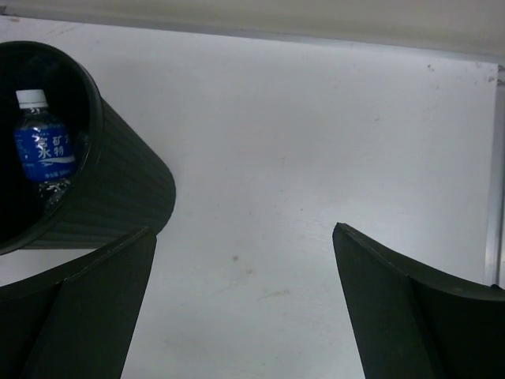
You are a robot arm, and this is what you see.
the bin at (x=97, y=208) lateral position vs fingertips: 15.8 cm left
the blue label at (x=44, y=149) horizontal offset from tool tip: 26.2 cm left
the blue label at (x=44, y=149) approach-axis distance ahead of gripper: 21.5 cm
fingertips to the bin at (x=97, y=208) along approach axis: 11.4 cm
